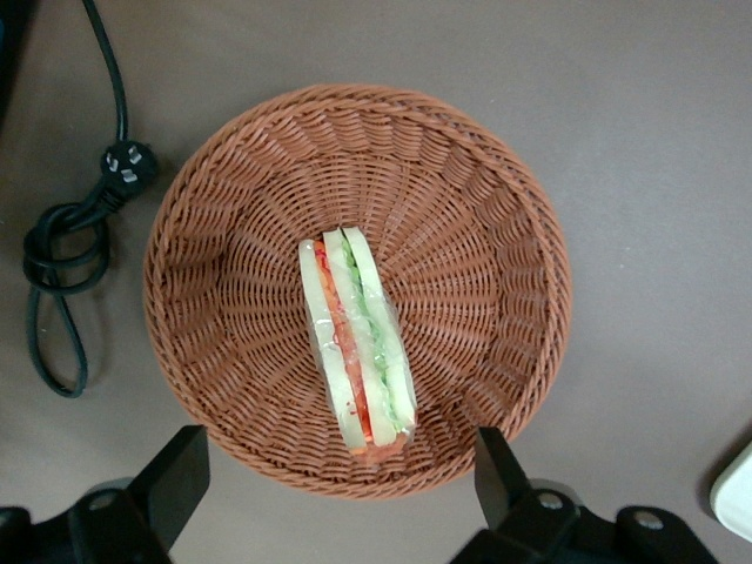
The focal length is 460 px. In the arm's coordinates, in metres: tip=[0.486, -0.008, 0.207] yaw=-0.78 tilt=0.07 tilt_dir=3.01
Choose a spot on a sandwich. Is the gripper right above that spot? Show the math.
Sandwich: pixel (358, 349)
Going straight down, the gripper lands at: (368, 334)
Error right in the picture ≈ -0.005 m
Error up in the picture ≈ -0.008 m
Picture right, in the arm's axes = (cos(yaw), sin(yaw)) = (cos(-0.78), sin(-0.78)) = (0.711, -0.703)
Picture up, in the arm's axes = (-sin(yaw), cos(yaw)) = (0.703, 0.711)
Move = error right × picture right + error up × picture up = -0.005 × (0.711, -0.703) + (-0.008) × (0.703, 0.711) = (-0.009, -0.002) m
Goal = tip + move = (0.486, -0.008) + (-0.009, -0.002) = (0.477, -0.010) m
Distance to move = √((-0.009)² + (-0.002)²) = 0.009 m
Lined up (within 0.02 m)? 0.009 < 0.02, so yes
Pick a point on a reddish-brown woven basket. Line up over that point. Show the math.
Reddish-brown woven basket: pixel (455, 217)
Going straight down, the gripper lands at: (368, 334)
Error right in the picture ≈ 0.060 m
Error up in the picture ≈ 0.066 m
Picture right, in the arm's axes = (cos(yaw), sin(yaw)) = (cos(-0.78), sin(-0.78)) = (0.711, -0.703)
Picture up, in the arm's axes = (-sin(yaw), cos(yaw)) = (0.703, 0.711)
Move = error right × picture right + error up × picture up = 0.060 × (0.711, -0.703) + 0.066 × (0.703, 0.711) = (0.089, 0.005) m
Goal = tip + move = (0.486, -0.008) + (0.089, 0.005) = (0.575, -0.003) m
Distance to move = √(0.089² + 0.005²) = 0.089 m
Lined up already (within 0.02 m)? 0.089 ≥ 0.02, so no
